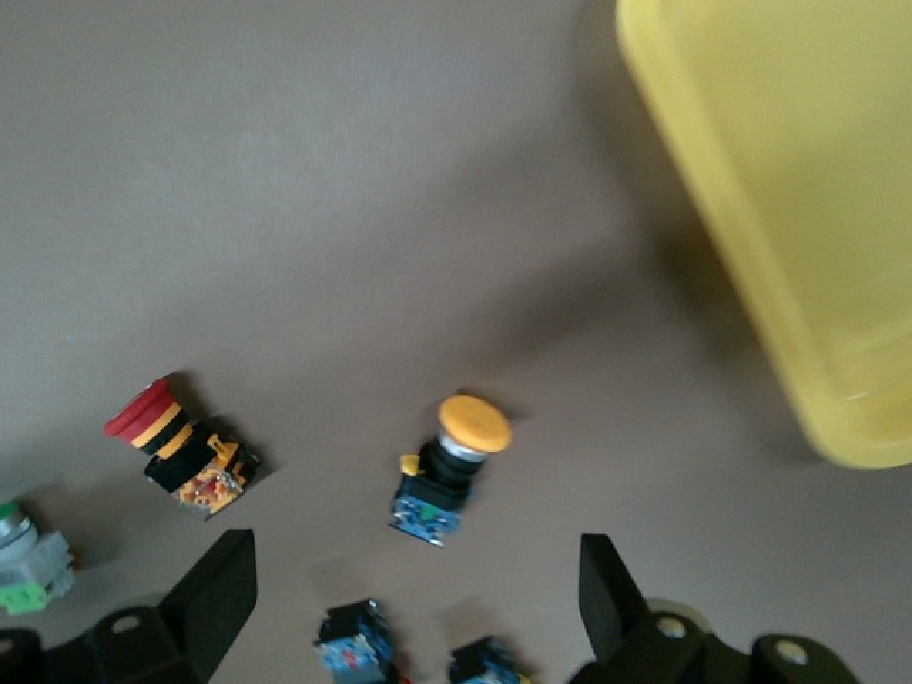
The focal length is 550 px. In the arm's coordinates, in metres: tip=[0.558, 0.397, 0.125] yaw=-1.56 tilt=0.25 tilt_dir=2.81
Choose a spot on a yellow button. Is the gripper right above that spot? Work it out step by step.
Yellow button: pixel (476, 423)
Where the gripper would land: (457, 370)
Offset right in the picture: about 0.011 m
Offset up in the picture: about -0.018 m
Picture right, in the arm's axes = (cos(yaw), sin(yaw)) = (cos(-1.56), sin(-1.56)) = (0.011, -1.000)
Picture up, in the arm's axes = (-sin(yaw), cos(yaw)) = (1.000, 0.011)
Move = offset right * picture right + offset up * picture up = 0.011 * (0.011, -1.000) + (-0.018) * (1.000, 0.011) = (-0.018, -0.011) m
Target = tip + move = (0.558, 0.397) + (-0.018, -0.011) = (0.540, 0.386) m
Length of the move = sqrt((-0.018)^2 + (-0.011)^2) = 0.021 m
Lined up (within 0.02 m)? 0.021 >= 0.02, so no
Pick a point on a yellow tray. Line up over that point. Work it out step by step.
Yellow tray: pixel (780, 99)
Where the gripper would land: (457, 370)
Offset right in the picture: about 0.137 m
Offset up in the picture: about 0.131 m
Picture right, in the arm's axes = (cos(yaw), sin(yaw)) = (cos(-1.56), sin(-1.56)) = (0.011, -1.000)
Picture up, in the arm's axes = (-sin(yaw), cos(yaw)) = (1.000, 0.011)
Move = offset right * picture right + offset up * picture up = 0.137 * (0.011, -1.000) + 0.131 * (1.000, 0.011) = (0.133, -0.136) m
Target = tip + move = (0.558, 0.397) + (0.133, -0.136) = (0.691, 0.261) m
Length of the move = sqrt(0.133^2 + (-0.136)^2) = 0.190 m
Lined up before the move (within 0.02 m)? 0.190 >= 0.02, so no
